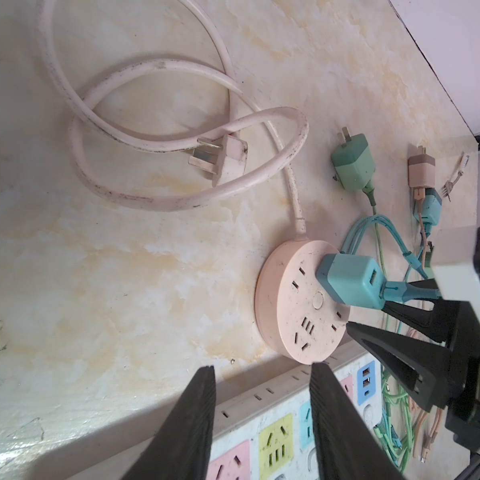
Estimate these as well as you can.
1. Based on the image, should the gripper go right or left to line up with the teal cube plug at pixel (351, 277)?
right
2. Moving the power strip toward the teal cube plug: is that a move to the left or to the right in this view?
right
3. Does pushing the gripper 7 centimeters ahead make its fingertips overshoot the power strip? (Y/N)
Y.
